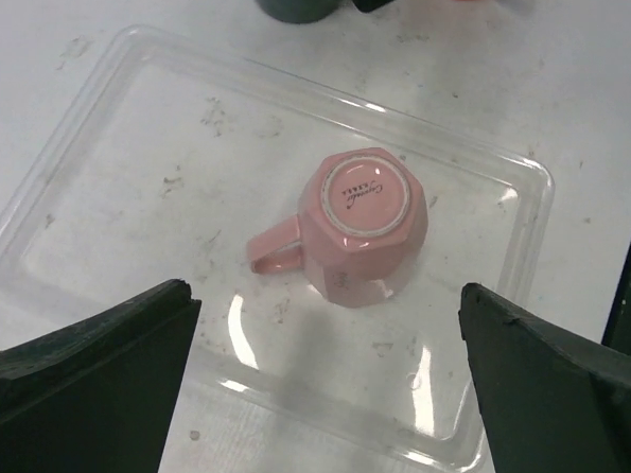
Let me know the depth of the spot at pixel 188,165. 0.38m
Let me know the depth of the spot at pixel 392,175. 0.25m
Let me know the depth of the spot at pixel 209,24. 0.42m
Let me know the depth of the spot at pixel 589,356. 0.08m
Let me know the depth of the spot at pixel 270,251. 0.30m
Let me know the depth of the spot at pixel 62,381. 0.08m
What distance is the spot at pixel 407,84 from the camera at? 0.40m
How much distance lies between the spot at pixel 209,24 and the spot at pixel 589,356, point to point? 0.42m
